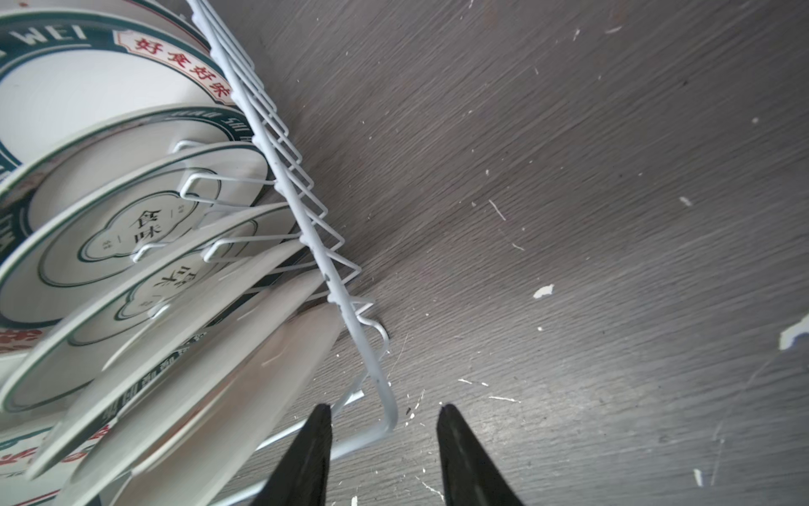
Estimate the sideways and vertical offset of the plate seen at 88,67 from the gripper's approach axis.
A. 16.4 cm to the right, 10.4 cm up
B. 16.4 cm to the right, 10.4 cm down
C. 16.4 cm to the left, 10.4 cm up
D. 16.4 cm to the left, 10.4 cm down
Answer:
C.
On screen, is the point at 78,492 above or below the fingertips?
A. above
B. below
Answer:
B.
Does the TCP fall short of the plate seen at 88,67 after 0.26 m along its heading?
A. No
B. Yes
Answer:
A.
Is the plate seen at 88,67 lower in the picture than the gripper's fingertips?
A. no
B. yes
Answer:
A.
